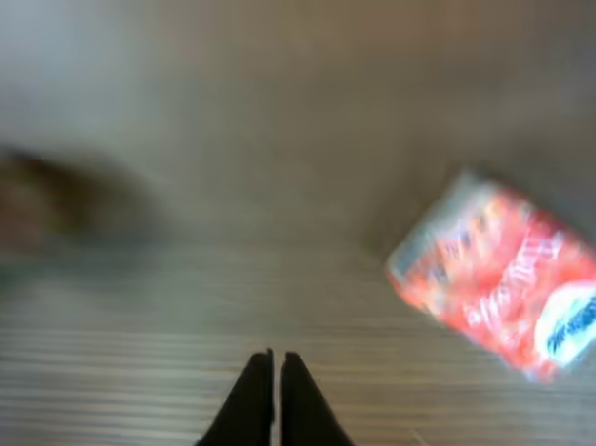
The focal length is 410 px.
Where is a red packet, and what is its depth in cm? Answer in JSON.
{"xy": [493, 267], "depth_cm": 14.9}
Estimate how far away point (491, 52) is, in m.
0.149
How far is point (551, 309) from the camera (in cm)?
15.2
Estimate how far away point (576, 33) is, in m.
0.144
